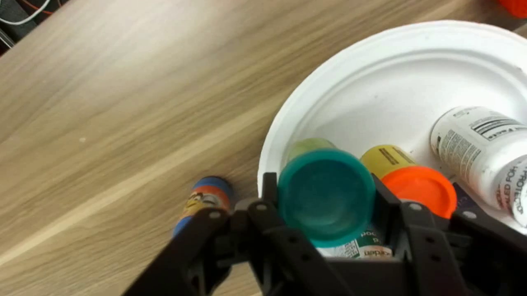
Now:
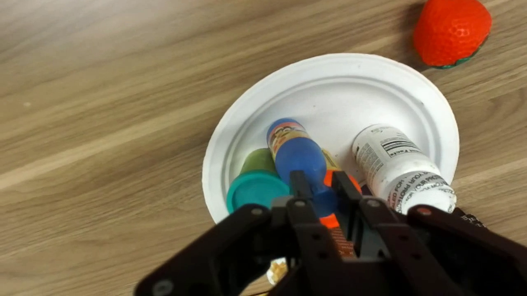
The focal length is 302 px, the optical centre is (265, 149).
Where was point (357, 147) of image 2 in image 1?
[438, 137]
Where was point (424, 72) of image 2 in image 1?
[517, 30]
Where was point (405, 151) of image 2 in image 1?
[509, 130]
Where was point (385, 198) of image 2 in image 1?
[492, 193]
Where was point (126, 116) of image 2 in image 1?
[174, 138]
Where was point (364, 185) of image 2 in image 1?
[455, 181]
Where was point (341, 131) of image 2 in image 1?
[414, 122]
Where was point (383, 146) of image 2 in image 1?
[474, 130]
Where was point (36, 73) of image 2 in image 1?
[87, 107]
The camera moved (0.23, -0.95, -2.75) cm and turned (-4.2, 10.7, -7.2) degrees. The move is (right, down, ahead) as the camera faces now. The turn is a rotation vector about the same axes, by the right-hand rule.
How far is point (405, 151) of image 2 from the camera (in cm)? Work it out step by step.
Same point in image 1: (509, 130)
Lens distortion: small
With the camera's turn undone = (509, 130) rotated by (4.2, -10.7, 7.2) degrees = (430, 135)
Parallax in x = 430 − 405 = 25 px
Pixels from centre = 430 − 265 = 165 px
Depth = (focal length × move right − pixels from centre × move ahead) / parallax = (302 × 0.23 − 165 × (-2.75)) / 25 = (69.46 − (-453.75)) / 25 = 523.21 / 25 = 20.9 cm
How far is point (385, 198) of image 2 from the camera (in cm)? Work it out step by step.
Same point in image 1: (492, 193)
Lens distortion: small
With the camera's turn undone = (492, 193) rotated by (4.2, -10.7, 7.2) degrees = (407, 189)
Parallax in x = 407 − 385 = 22 px
Pixels from centre = 407 − 265 = 142 px
Depth = (focal length × move right − pixels from centre × move ahead) / parallax = (302 × 0.23 − 142 × (-2.75)) / 22 = (69.46 − (-390.5)) / 22 = 459.96 / 22 = 20.9 cm
